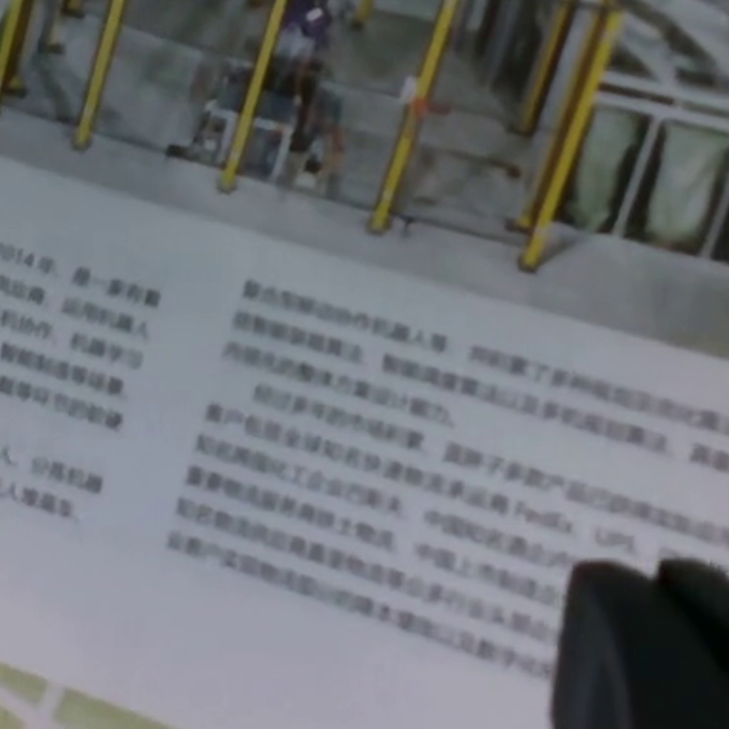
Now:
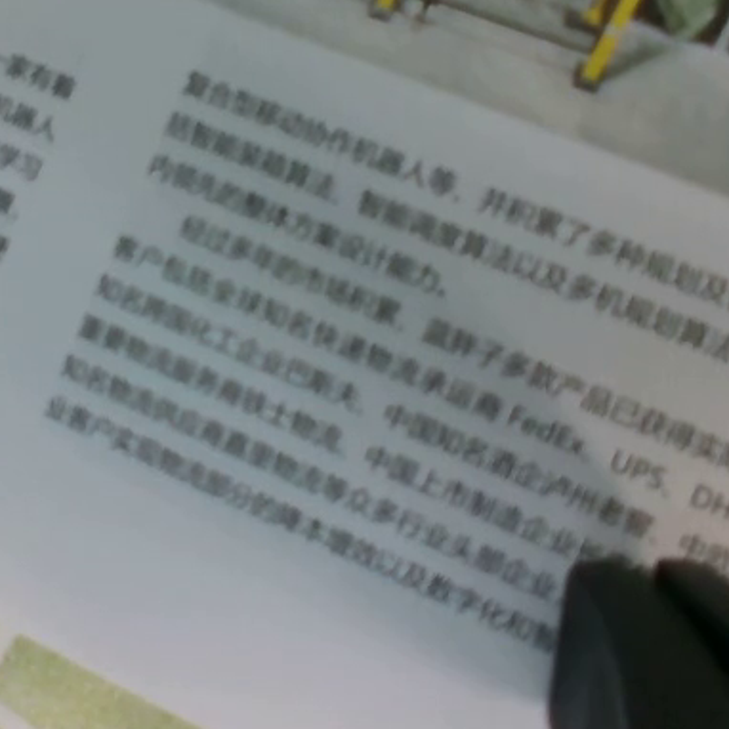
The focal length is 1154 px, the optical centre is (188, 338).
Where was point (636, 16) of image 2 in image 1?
[554, 219]
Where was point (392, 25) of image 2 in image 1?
[385, 238]
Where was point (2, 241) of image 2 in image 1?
[118, 416]
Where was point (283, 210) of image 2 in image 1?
[327, 374]
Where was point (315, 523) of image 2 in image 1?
[385, 608]
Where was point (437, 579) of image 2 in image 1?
[483, 642]
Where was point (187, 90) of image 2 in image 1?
[245, 294]
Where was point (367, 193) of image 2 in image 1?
[386, 356]
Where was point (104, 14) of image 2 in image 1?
[176, 247]
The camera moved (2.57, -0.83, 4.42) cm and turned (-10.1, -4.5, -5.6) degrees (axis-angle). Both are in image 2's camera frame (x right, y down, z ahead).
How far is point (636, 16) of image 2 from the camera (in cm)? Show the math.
Match in image 1: (554, 219)
Lens distortion: small
With the camera's turn undone = (554, 219) rotated by (10.1, 4.5, 5.6) degrees = (691, 45)
Parallax in x = 691 - 636 = 55 px
Pixels from centre = 691 - 188 = 503 px
Depth = (focal length * move right - pixels from centre * move ahead) / parallax = (1154 * 2.57 - 503 * 4.42) / 55 = (2965.78 - 2223.26) / 55 = 742.52 / 55 = 13.5 cm
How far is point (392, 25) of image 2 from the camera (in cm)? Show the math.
Match in image 1: (385, 238)
Lens distortion: small
With the camera's turn undone = (385, 238) rotated by (10.1, 4.5, 5.6) degrees = (507, 50)
Parallax in x = 507 - 392 = 115 px
Pixels from centre = 507 - 188 = 319 px
Depth = (focal length * move right - pixels from centre * move ahead) / parallax = (1154 * 2.57 - 319 * 4.42) / 115 = (2965.78 - 1409.98) / 115 = 1555.8 / 115 = 13.5 cm
